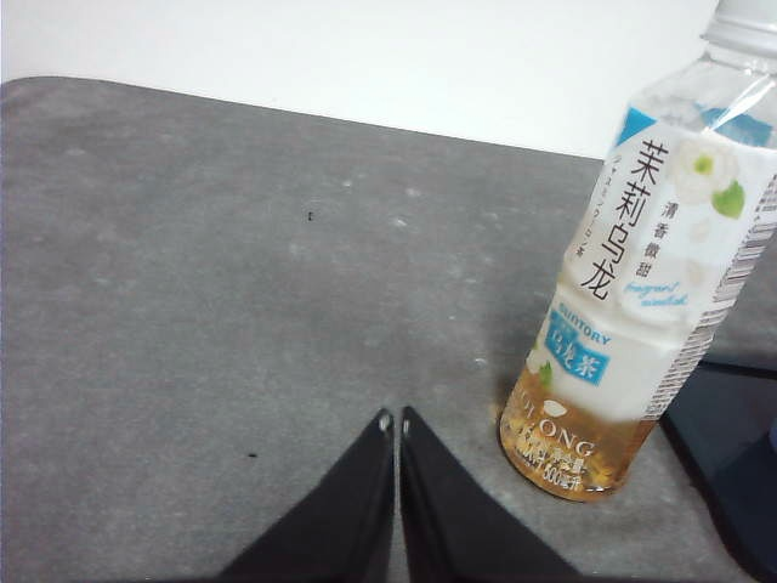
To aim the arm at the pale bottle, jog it 8.6 cm right and 1.3 cm up.
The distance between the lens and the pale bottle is 19.5 cm.
